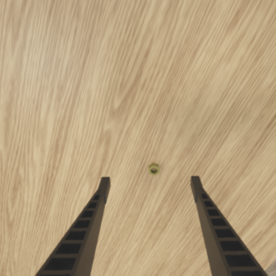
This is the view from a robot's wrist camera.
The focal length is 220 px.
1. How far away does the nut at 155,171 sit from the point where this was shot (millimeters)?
around 264 mm
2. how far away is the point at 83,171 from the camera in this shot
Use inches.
around 10.7 in
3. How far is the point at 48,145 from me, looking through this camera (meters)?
around 0.257 m
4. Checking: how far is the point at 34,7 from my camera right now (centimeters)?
around 19.5 cm
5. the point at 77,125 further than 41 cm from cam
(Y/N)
N
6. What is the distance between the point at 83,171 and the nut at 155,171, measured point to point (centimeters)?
around 8.8 cm
